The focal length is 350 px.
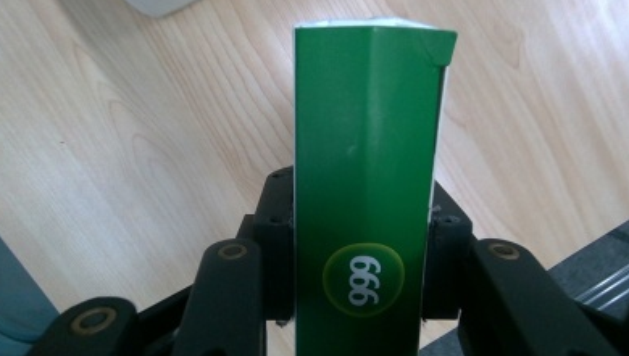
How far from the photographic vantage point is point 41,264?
0.880 feet

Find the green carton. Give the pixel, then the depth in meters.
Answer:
[365, 184], 0.071 meters

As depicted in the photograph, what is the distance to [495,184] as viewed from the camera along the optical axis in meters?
0.288

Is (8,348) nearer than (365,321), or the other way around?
(365,321)

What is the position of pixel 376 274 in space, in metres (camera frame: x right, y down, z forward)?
(0.013, 0.021, 0.075)

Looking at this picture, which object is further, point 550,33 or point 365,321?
point 550,33

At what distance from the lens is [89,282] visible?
273 millimetres

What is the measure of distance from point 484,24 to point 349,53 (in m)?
0.260

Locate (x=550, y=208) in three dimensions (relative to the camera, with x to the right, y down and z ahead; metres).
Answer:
(0.202, 0.026, 0.294)

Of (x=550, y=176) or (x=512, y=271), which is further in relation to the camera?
(x=550, y=176)

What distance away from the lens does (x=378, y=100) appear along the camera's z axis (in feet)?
0.219

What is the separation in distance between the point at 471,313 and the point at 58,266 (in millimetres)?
305

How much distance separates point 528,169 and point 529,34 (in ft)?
0.356

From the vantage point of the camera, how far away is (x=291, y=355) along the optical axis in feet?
0.960

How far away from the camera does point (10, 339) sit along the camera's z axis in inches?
13.14

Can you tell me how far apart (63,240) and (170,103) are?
134mm

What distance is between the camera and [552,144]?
287mm

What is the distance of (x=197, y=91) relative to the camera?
26.2cm
